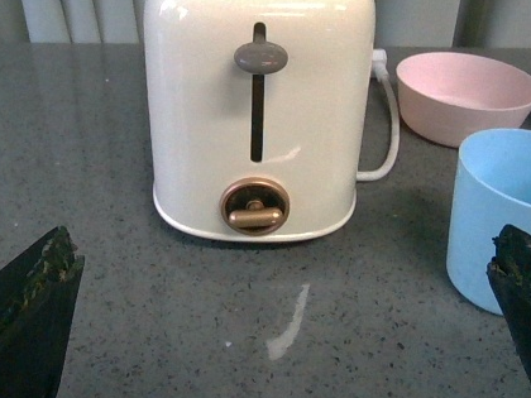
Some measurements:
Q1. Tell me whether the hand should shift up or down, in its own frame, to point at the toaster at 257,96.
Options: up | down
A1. down

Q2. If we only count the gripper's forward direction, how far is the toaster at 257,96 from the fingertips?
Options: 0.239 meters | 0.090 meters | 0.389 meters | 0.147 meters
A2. 0.147 meters

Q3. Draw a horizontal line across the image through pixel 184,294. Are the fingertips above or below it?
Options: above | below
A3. above

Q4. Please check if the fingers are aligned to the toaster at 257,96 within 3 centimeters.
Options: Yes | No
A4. No

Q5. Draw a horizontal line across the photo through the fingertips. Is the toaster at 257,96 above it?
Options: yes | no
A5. yes

